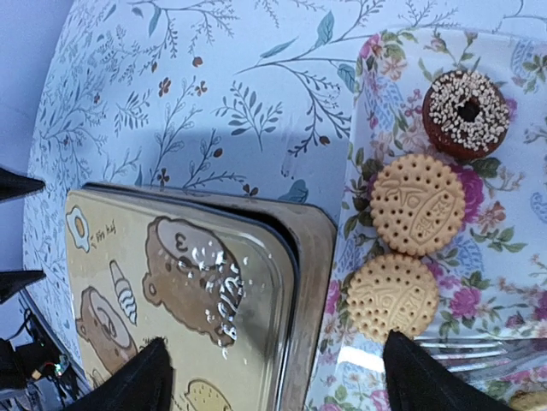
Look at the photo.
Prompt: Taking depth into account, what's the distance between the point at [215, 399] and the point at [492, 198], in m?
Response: 0.16

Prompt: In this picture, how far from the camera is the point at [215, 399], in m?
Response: 0.11

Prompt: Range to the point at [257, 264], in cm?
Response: 10

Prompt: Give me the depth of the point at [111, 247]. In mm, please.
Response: 148

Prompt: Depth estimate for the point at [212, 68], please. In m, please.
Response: 0.20

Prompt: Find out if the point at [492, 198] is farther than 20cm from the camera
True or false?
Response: false

